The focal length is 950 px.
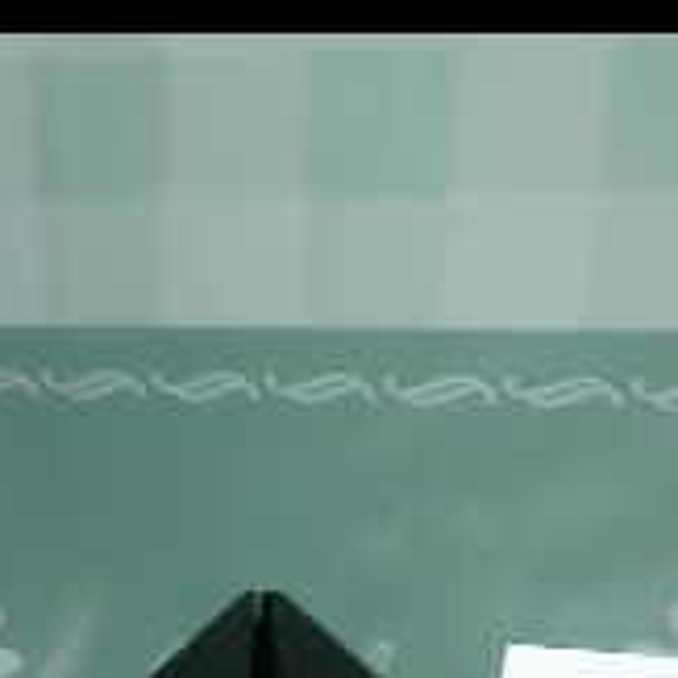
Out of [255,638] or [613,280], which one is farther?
[613,280]

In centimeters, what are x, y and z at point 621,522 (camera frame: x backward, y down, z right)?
(-31.5, 6.0, 9.2)

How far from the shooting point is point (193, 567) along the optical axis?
329 mm

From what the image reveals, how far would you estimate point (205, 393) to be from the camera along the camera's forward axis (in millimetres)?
312

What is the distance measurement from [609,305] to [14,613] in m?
0.23

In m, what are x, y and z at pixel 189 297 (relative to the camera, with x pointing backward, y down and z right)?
(-0.303, -0.013, -0.048)

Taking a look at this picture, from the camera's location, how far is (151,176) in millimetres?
297

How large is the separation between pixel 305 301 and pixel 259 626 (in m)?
0.14

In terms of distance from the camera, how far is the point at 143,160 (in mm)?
296

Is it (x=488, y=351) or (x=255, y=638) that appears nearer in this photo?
(x=255, y=638)

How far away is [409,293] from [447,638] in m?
0.12

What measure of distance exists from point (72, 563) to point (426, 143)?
0.19 metres

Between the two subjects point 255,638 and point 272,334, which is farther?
point 272,334

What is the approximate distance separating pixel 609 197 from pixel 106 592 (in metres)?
0.21

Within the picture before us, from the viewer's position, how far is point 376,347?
30.5 centimetres

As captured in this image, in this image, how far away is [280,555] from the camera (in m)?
0.33

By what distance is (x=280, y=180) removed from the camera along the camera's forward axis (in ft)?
0.97

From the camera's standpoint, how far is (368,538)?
32.2 centimetres

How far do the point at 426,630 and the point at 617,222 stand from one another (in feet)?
0.49

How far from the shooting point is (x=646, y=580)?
12.61 inches

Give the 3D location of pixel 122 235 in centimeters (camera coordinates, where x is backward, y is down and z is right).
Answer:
(-30.1, -3.3, -6.8)
